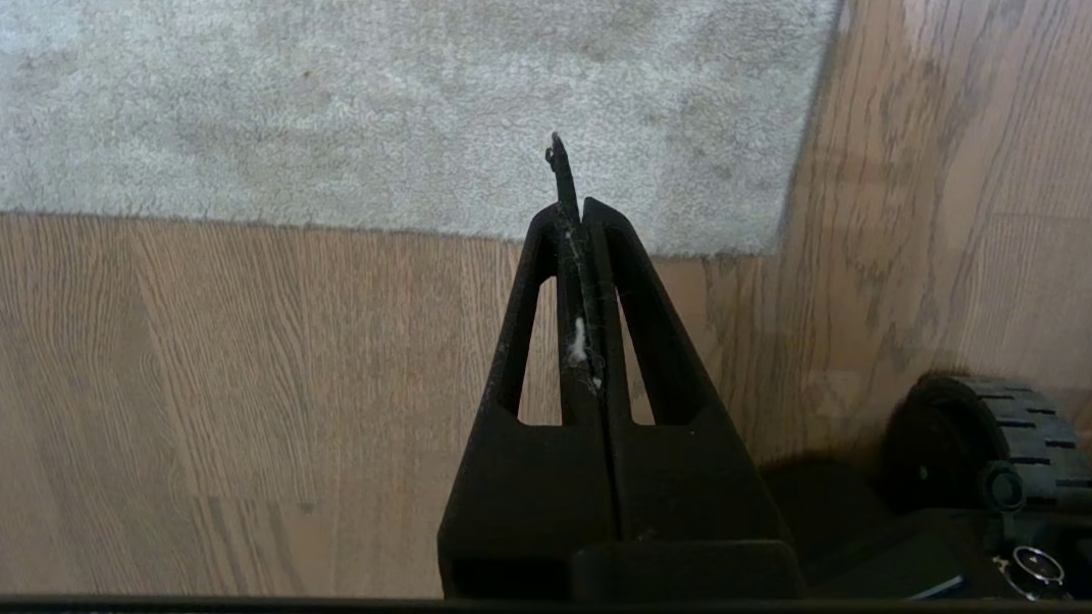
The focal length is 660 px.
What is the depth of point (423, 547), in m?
0.630
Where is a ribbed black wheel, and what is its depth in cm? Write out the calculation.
Position in the image: (972, 421)
Edges: (885, 440), (1078, 445)
Span in the image = sqrt((1078 - 885)^2 + (445 - 440)^2) = 193 px
Actual span: about 13.6 cm
Distance = focal length * actual span / span in the image = 660 * 13.6 / 193 = 46.5 cm
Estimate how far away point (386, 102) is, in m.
0.441
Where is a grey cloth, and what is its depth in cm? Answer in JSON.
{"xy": [247, 51], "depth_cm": 42.9}
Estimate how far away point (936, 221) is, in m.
0.475
